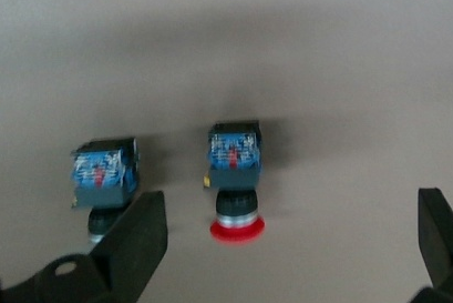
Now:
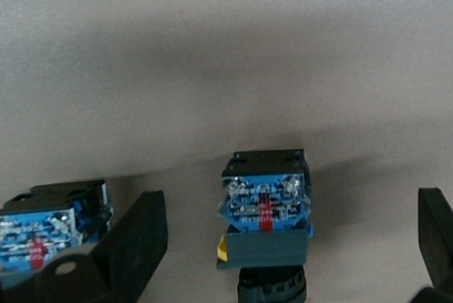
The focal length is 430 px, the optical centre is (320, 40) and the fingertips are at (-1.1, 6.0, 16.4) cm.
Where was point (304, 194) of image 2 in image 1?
[255, 147]
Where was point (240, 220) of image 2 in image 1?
[218, 162]
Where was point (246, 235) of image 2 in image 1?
[221, 171]
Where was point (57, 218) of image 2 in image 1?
[110, 155]
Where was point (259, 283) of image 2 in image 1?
[228, 197]
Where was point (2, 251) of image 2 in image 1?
[78, 176]
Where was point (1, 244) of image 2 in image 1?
[78, 172]
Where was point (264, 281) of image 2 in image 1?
[231, 196]
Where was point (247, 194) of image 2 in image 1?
[222, 146]
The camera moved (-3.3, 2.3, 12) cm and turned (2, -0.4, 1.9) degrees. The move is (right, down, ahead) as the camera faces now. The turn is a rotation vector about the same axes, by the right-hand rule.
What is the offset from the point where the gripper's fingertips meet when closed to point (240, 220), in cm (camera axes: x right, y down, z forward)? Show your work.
Same point in image 1: (218, 162)
Lens distortion: small
Without the rotation = (218, 162) rotated by (-2, 0.4, -1.9) degrees = (224, 181)
Parallax in y = 181 - 220 = -39 px
Pixels from centre = 181 - 40 = 141 px
Depth = (focal length * move down - pixels from centre * move ahead) / parallax = (430 * 2.3 - 141 * 12) / (-39) = (989 - 1692) / (-39) = -703 / (-39) = 18.0 cm
Right of the camera = (x - centre x) * depth / focal length = (240 - 320) * 18.0 / 430 = -3.3 cm
Down from the camera = (y - centre y) * depth / focal length = (220 - 40) * 18.0 / 430 = 7.5 cm
Offset = (right, down, depth) - fingertips = (-3.3, 7.5, 18.0) - (-1.1, 6.0, 16.4) = (-2.2, 1.5, 1.6) cm
Would the fingertips close on that exact spot? maybe
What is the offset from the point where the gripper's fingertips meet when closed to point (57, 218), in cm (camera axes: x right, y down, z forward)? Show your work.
Same point in image 1: (110, 155)
Lens distortion: small
Without the rotation = (110, 155) rotated by (-2, 0.4, -1.9) degrees = (116, 178)
Parallax in x = 116 - 57 = 59 px
Pixels from centre = 116 - 320 = -204 px
Depth = (focal length * move right - pixels from centre * move ahead) / parallax = (430 * (-3.3) - (-204) * 12) / 59 = (-1419 - (-2448)) / 59 = 1029 / 59 = 17.4 cm
Right of the camera ~ -10.8 cm
Down from the camera ~ 7.3 cm
Offset = (right, down, depth) - fingertips = (-10.8, 7.3, 17.4) - (-1.1, 6.0, 16.4) = (-9.7, 1.3, 1.0) cm
Would the fingertips close on that exact spot? no
